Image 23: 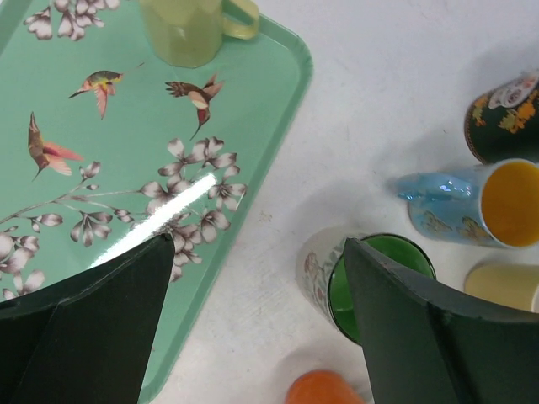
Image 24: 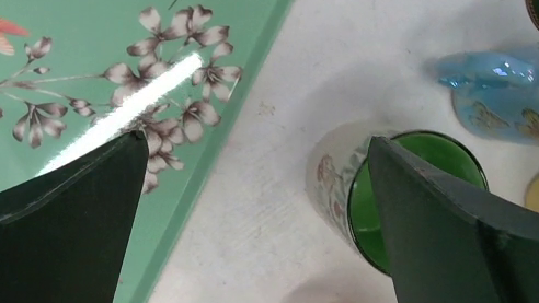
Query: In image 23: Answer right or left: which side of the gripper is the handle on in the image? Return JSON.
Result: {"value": "right"}
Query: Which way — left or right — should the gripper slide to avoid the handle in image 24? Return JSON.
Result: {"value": "left"}
